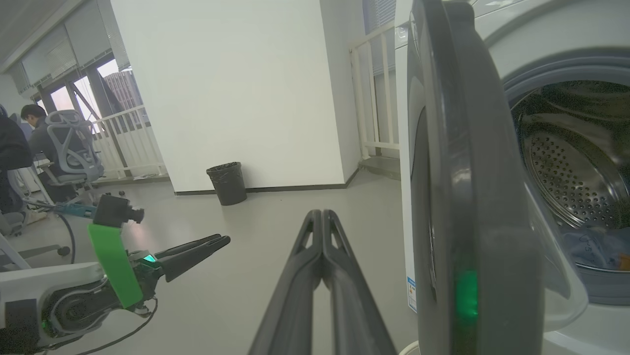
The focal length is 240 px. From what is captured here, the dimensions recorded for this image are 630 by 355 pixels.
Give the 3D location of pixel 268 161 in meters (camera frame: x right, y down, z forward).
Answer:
(-0.342, -0.108, 1.874)

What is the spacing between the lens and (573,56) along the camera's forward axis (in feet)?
0.843

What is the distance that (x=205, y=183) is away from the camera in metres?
2.127

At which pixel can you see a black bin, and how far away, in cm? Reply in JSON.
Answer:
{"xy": [226, 182], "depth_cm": 179.9}

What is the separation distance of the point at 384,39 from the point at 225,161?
59.13 inches

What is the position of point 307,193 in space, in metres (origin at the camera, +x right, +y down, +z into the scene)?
(-0.035, 0.132, 1.842)

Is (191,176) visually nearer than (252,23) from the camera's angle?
No

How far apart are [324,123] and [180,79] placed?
1.167m

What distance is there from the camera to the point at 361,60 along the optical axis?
1.794 metres

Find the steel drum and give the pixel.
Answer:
(571, 177)

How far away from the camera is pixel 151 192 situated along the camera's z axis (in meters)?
2.712

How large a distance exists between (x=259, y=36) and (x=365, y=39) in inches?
29.99

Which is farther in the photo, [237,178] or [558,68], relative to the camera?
[237,178]

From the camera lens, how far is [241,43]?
1.590 meters

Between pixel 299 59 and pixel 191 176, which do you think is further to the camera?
pixel 191 176

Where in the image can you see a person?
[41,135]

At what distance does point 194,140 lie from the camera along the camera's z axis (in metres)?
2.002

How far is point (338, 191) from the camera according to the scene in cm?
177.1

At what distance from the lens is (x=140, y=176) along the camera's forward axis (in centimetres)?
315.8

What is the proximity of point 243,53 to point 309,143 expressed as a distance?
29.47 inches
